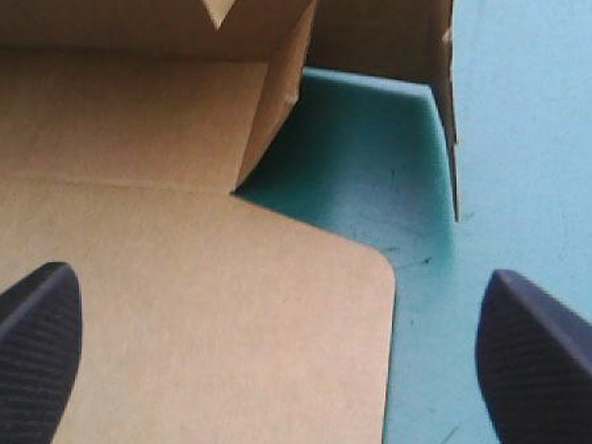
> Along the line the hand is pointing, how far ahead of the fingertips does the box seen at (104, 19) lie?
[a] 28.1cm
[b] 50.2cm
[a]
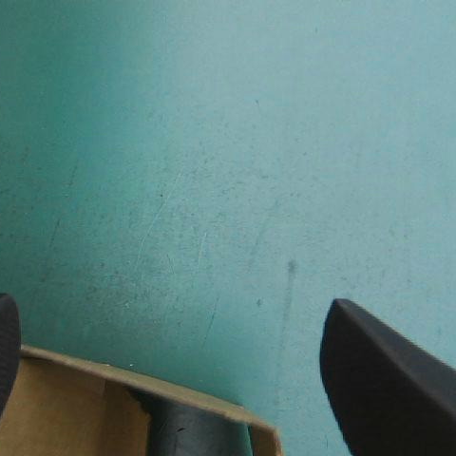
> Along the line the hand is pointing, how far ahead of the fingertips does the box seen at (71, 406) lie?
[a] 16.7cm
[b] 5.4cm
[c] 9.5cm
[a]
